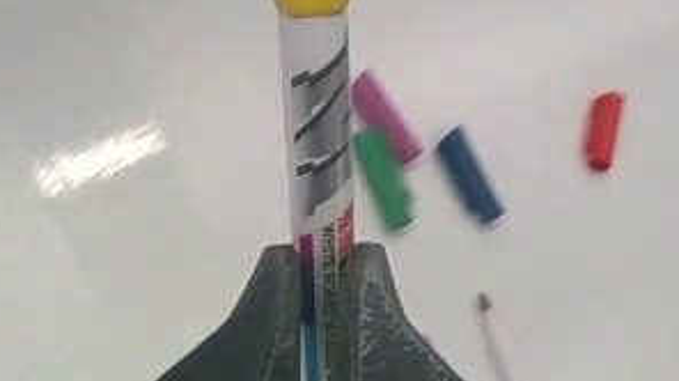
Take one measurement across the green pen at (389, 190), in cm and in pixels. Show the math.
True size: about 4.1 cm
Edges: (365, 131), (404, 227)
Size in the image = sqrt((404 - 365)^2 + (227 - 131)^2) = 104 px
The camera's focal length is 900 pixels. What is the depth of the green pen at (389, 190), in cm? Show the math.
Distance from the camera = focal length * true size / size in the image = 900 * 4.1 / 104 = 35.5 cm
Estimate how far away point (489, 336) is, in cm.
34.7
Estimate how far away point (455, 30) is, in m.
0.417
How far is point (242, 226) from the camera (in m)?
0.326
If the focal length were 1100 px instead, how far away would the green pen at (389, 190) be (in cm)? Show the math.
Distance from the camera = focal length * true size / size in the image = 1100 * 4.1 / 104 = 43.4 cm
